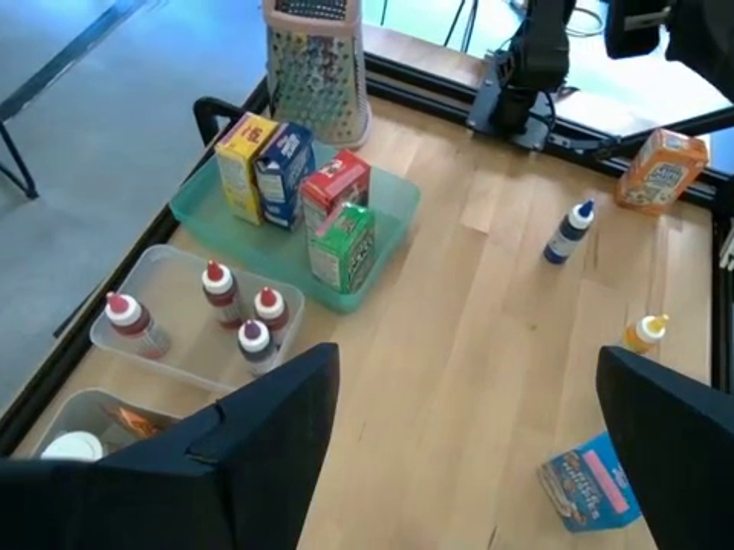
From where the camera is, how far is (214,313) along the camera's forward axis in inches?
23.77

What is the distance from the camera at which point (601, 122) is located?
0.794 metres

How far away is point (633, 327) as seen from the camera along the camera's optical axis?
53.1cm

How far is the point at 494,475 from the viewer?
523 mm

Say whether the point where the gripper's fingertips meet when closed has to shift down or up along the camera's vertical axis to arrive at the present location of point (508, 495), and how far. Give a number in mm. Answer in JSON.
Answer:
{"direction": "down", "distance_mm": 217}

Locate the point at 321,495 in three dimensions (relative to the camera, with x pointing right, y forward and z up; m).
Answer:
(-0.045, 0.509, -0.226)

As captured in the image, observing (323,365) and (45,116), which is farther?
(45,116)

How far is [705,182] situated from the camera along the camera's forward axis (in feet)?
2.420

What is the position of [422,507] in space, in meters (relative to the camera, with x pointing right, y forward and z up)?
(0.059, 0.506, -0.242)

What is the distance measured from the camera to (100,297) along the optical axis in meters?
0.592

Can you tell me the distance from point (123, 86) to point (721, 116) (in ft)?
6.586

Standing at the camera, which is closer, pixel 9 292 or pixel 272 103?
pixel 272 103

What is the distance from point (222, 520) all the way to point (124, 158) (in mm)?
1961

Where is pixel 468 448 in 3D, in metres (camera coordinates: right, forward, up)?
(0.113, 0.537, -0.192)

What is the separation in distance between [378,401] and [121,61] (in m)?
2.023

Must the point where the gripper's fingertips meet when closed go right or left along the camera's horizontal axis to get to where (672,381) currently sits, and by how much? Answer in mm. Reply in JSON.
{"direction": "right", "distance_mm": 30}

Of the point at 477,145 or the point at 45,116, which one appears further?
the point at 45,116

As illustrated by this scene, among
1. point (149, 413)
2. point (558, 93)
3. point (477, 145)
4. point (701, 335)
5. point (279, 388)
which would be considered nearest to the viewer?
point (279, 388)

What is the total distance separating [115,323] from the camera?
495mm

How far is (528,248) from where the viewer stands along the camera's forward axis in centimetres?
67.3

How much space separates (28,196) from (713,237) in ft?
6.197

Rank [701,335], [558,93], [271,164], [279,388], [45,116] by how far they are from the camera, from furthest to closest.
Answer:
[45,116]
[558,93]
[701,335]
[271,164]
[279,388]

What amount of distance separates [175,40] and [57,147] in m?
0.684

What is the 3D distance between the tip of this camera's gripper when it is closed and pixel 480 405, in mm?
485

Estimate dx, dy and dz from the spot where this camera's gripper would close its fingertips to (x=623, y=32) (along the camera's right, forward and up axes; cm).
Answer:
(15.6, 21.9, 18.9)

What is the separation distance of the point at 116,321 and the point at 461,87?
0.613 metres

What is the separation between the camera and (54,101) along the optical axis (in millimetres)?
1908
